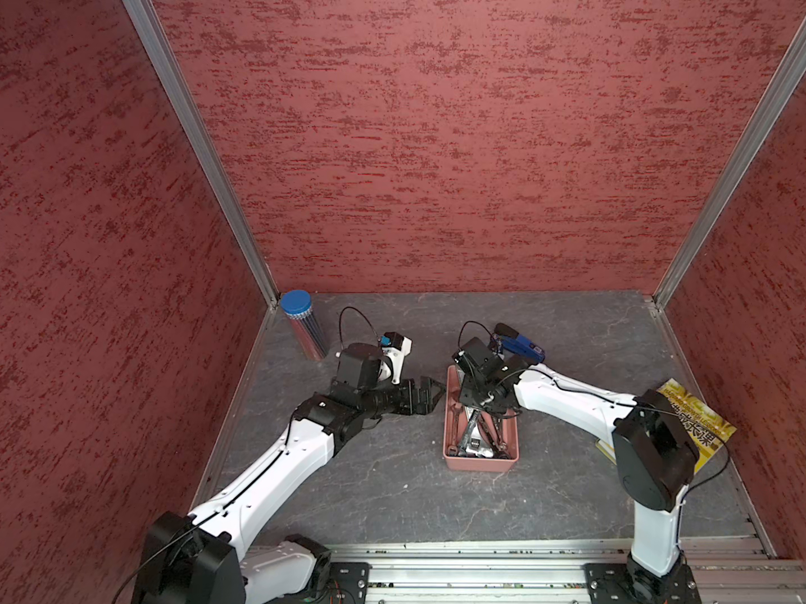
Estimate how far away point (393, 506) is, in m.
0.852
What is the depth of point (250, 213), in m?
1.053
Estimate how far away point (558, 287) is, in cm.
125.3
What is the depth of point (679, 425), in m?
0.526
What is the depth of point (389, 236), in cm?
110.1
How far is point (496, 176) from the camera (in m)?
0.966
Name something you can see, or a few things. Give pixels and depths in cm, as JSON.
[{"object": "blue capped pencil tube", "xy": [296, 305], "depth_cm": 93.7}]
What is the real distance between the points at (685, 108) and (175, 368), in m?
1.191
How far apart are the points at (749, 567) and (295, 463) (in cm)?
87.3
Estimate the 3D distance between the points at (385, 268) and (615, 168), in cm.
65.5
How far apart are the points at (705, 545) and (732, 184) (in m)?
0.810
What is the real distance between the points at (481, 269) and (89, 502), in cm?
97.9
